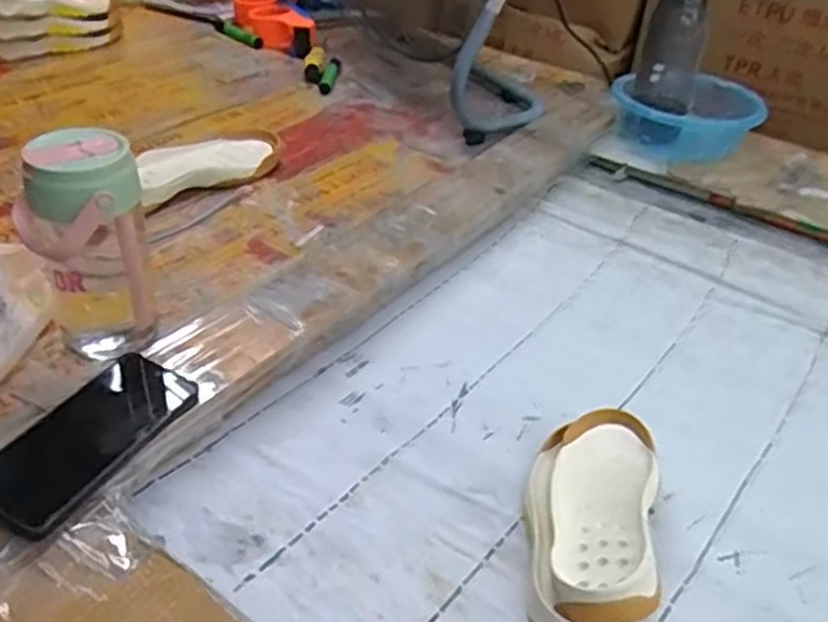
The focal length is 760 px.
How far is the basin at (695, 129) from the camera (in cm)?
118.0
